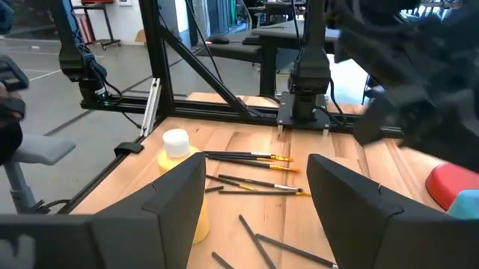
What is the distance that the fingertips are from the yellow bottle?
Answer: 17.2cm
